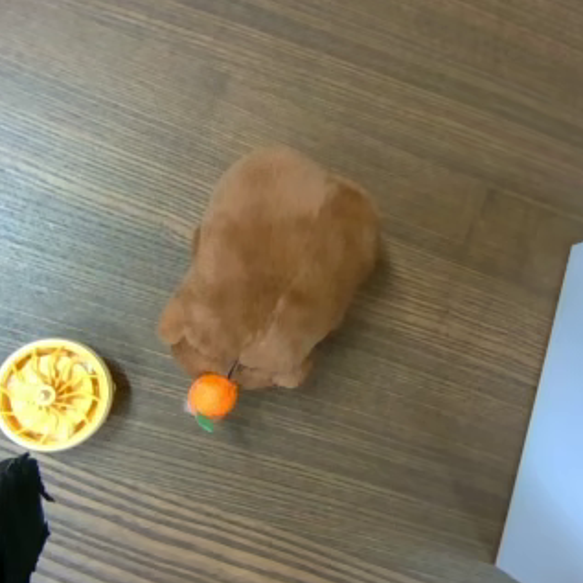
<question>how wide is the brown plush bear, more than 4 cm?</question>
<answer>yes</answer>
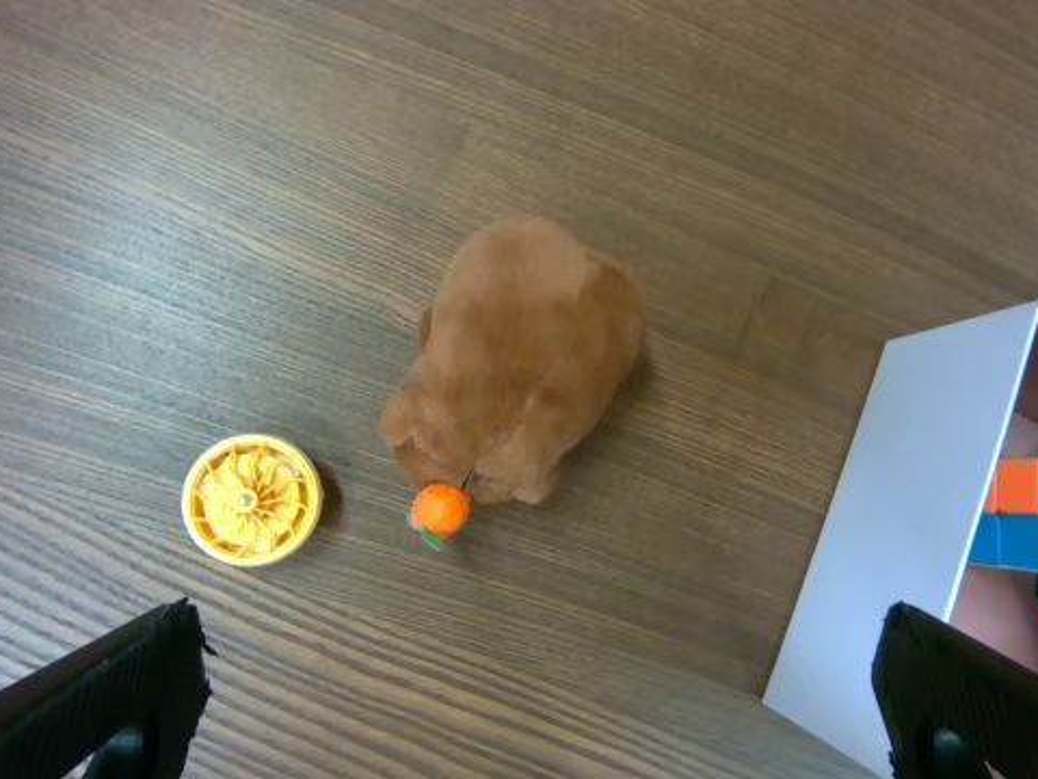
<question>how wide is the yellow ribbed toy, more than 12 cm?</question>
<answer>no</answer>
